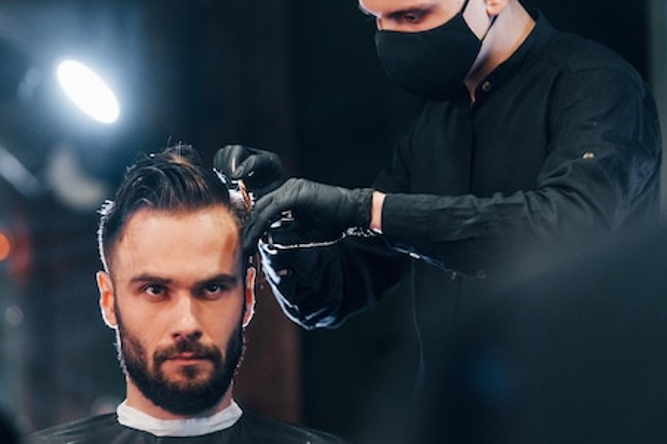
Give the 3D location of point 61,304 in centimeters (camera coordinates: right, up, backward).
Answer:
(-143, -43, -637)

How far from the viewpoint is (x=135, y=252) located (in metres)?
2.34

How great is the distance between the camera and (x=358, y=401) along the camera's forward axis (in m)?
3.11

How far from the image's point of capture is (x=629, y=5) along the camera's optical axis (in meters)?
2.47

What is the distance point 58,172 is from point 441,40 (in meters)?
2.62

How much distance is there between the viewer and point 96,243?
253 centimetres

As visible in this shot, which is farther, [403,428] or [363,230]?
[363,230]

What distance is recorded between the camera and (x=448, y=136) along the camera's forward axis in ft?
7.44

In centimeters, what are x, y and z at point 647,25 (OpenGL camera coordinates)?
(63, 39, -247)

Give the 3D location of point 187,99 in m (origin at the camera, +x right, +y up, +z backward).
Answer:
(-0.44, 0.37, -3.65)

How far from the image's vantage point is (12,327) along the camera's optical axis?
7.21m

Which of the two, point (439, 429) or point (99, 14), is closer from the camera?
point (439, 429)

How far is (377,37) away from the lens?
226 cm

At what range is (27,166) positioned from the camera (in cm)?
471

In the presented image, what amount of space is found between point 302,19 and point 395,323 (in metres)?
1.15

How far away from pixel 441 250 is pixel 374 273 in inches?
8.5

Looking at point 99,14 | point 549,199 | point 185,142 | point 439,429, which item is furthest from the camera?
point 99,14

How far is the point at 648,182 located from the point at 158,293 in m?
0.92

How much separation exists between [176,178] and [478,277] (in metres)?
0.63

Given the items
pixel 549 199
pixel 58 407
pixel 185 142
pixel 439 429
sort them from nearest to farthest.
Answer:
pixel 439 429
pixel 549 199
pixel 185 142
pixel 58 407

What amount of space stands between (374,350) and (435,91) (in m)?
1.05

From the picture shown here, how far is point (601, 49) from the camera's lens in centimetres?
223

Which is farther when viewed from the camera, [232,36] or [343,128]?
[232,36]
